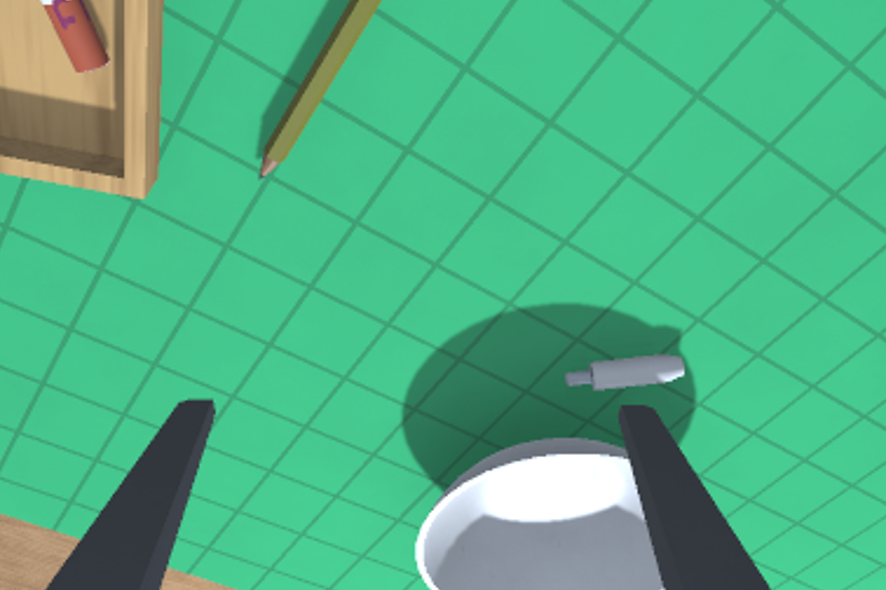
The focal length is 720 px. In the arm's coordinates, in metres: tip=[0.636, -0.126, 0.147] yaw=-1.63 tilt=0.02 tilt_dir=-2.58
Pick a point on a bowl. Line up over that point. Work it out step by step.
Bowl: at (542, 537)
Spot straight below the gripper: (419, 186)
Error right in the picture ≈ 0.065 m
Error up in the picture ≈ -0.199 m
Picture right, in the arm's axes = (cos(yaw), sin(yaw)) = (cos(-1.63), sin(-1.63)) = (-0.059, -0.998)
Picture up, in the arm's axes = (-sin(yaw), cos(yaw)) = (0.998, -0.059)
Move = error right * picture right + error up * picture up = 0.065 * (-0.059, -0.998) + (-0.199) * (0.998, -0.059) = (-0.202, -0.053) m
Target = tip + move = (0.636, -0.126) + (-0.202, -0.053) = (0.434, -0.179) m
Length of the move = sqrt((-0.202)^2 + (-0.053)^2) = 0.209 m
Lined up before moving (within 0.02 m)? 0.209 >= 0.02, so no
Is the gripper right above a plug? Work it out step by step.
Plug: at (629, 373)
Spot straight below the gripper: (419, 186)
Error right in the picture ≈ 0.087 m
Error up in the picture ≈ -0.081 m
Picture right, in the arm's axes = (cos(yaw), sin(yaw)) = (cos(-1.63), sin(-1.63)) = (-0.059, -0.998)
Picture up, in the arm's axes = (-sin(yaw), cos(yaw)) = (0.998, -0.059)
Move = error right * picture right + error up * picture up = 0.087 * (-0.059, -0.998) + (-0.081) * (0.998, -0.059) = (-0.086, -0.082) m
Target = tip + move = (0.636, -0.126) + (-0.086, -0.082) = (0.550, -0.208) m
Length of the move = sqrt((-0.086)^2 + (-0.082)^2) = 0.119 m
Lined up (within 0.02 m)? 0.119 >= 0.02, so no
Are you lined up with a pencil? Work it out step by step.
Pencil: at (343, 38)
Spot straight below the gripper: (419, 186)
Error right in the picture ≈ -0.023 m
Error up in the picture ≈ 0.055 m
Picture right, in the arm's axes = (cos(yaw), sin(yaw)) = (cos(-1.63), sin(-1.63)) = (-0.059, -0.998)
Picture up, in the arm's axes = (-sin(yaw), cos(yaw)) = (0.998, -0.059)
Move = error right * picture right + error up * picture up = -0.023 * (-0.059, -0.998) + 0.055 * (0.998, -0.059) = (0.056, 0.020) m
Target = tip + move = (0.636, -0.126) + (0.056, 0.020) = (0.692, -0.106) m
Length of the move = sqrt(0.056^2 + 0.020^2) = 0.059 m
Lined up (within 0.02 m)? 0.059 >= 0.02, so no
